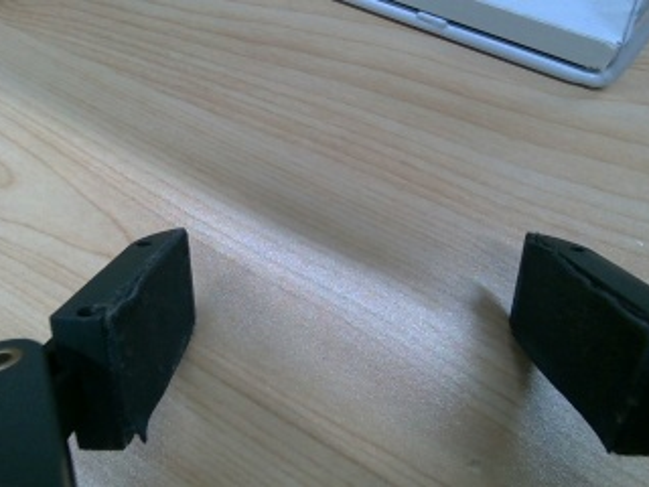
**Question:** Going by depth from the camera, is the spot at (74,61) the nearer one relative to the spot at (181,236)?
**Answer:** No.

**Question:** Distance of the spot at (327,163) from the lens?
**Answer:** ~12.5 cm.

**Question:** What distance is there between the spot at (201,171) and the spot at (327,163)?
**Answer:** ~3.5 cm.

